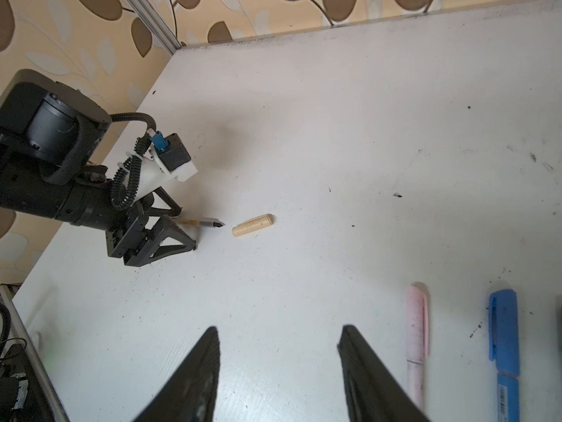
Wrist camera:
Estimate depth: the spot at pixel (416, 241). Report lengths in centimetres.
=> 24.3 cm
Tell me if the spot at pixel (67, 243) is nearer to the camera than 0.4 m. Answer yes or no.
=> No
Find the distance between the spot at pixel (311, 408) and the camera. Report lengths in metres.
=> 0.227 m
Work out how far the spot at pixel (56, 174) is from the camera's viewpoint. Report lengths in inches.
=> 8.8 in
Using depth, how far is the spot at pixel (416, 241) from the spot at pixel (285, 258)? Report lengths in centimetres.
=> 14.5 cm
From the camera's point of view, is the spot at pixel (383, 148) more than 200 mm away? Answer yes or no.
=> Yes
